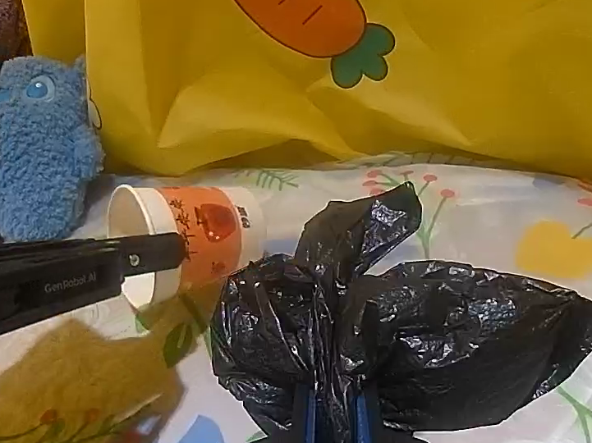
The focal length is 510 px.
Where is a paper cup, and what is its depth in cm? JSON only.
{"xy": [221, 223], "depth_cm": 28.2}
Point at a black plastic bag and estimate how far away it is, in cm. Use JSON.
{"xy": [458, 345], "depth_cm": 11.4}
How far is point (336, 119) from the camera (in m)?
0.44
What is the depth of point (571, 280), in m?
0.29
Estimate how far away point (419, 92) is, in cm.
39.6
